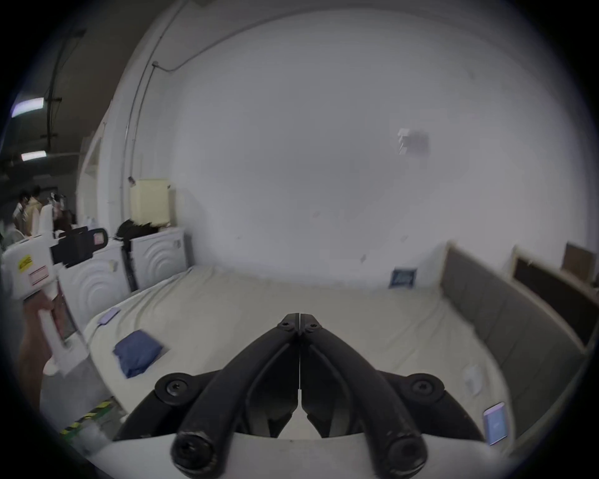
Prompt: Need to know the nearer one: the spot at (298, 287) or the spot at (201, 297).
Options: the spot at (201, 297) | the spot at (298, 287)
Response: the spot at (201, 297)

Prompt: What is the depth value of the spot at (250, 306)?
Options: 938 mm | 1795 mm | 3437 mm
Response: 938 mm

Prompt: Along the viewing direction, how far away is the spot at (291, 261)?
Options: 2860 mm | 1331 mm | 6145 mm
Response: 1331 mm

